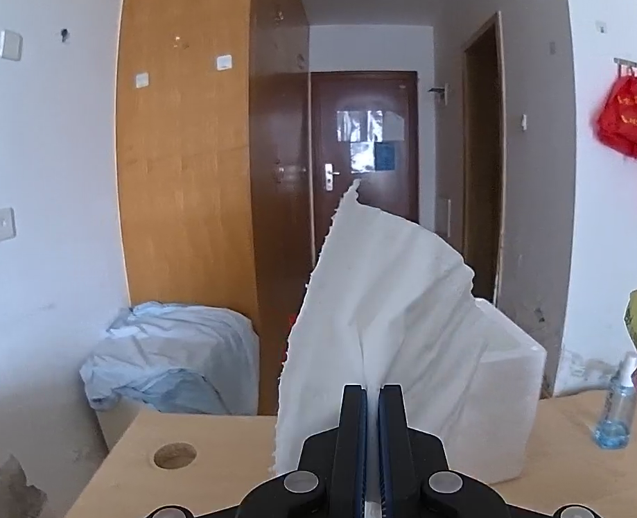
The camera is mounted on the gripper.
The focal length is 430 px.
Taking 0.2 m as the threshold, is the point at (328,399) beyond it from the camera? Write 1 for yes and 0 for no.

0

